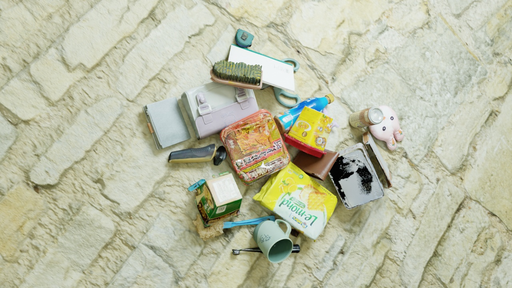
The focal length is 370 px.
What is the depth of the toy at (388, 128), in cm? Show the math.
Opposite edges: (368, 126), (395, 148)
Real span: about 12.1 cm
Span in pixels = sqrt((395 - 368)^2 + (148 - 126)^2) = 35 px
Distance = focal length * real span / span in pixels = 370 * 12.1 / 35 = 127.9 cm
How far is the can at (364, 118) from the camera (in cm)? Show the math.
Opposite edges: (349, 122), (382, 112)
Real span: about 11.5 cm
Span in pixels = sqrt((382 - 349)^2 + (122 - 112)^2) = 34 px
Distance = focal length * real span / span in pixels = 370 * 11.5 / 34 = 125.1 cm
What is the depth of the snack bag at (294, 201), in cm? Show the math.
Opposite edges: (269, 178), (327, 222)
Real span: about 22.5 cm
Span in pixels = sqrt((327 - 269)^2 + (222 - 178)^2) = 73 px
Distance = focal length * real span / span in pixels = 370 * 22.5 / 73 = 114.0 cm
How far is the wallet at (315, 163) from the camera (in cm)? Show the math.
Opposite edges: (299, 151), (330, 169)
Real span: about 11.3 cm
Span in pixels = sqrt((330 - 299)^2 + (169 - 151)^2) = 36 px
Distance = focal length * real span / span in pixels = 370 * 11.3 / 36 = 116.1 cm
